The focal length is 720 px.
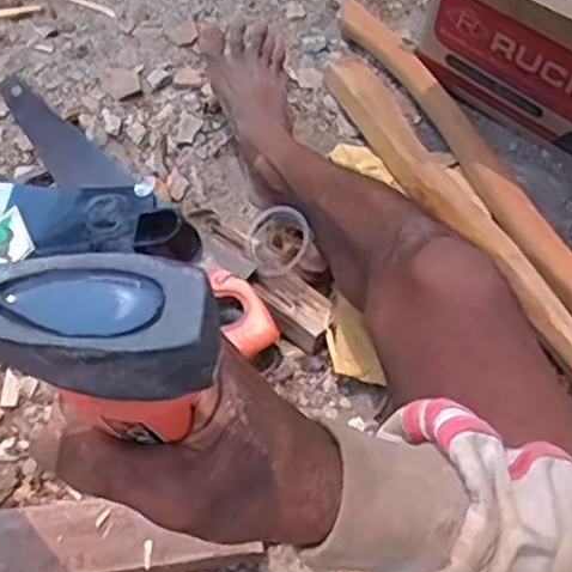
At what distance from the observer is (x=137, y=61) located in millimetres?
934

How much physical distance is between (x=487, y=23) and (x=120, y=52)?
474 millimetres

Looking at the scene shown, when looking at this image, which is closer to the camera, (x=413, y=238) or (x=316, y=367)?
(x=413, y=238)

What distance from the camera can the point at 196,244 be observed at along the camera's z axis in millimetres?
729

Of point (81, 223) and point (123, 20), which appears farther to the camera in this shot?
point (123, 20)

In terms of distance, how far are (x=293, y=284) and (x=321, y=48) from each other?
391mm

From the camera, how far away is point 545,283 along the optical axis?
2.509 feet

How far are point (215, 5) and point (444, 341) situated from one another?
71.7 centimetres

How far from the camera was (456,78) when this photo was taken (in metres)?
0.905

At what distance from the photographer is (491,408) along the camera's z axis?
443 millimetres

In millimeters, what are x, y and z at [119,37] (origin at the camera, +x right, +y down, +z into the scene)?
(-230, -342, 949)

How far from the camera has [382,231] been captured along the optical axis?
56.2 centimetres

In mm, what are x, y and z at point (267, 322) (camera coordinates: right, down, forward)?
(-18, 34, 679)

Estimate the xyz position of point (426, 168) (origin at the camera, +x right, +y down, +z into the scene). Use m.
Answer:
(0.161, -0.136, 0.819)

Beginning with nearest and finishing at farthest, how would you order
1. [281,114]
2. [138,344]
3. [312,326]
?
[138,344] < [312,326] < [281,114]

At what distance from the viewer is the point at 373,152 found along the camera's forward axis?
85.7 centimetres

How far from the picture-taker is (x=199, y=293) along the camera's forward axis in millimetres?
168

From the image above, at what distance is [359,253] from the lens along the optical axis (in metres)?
0.587

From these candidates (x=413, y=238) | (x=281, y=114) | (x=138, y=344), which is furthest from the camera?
(x=281, y=114)

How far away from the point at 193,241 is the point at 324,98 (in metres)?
0.304

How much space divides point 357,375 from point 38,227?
37.8 cm

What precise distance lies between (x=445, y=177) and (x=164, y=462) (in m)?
0.632
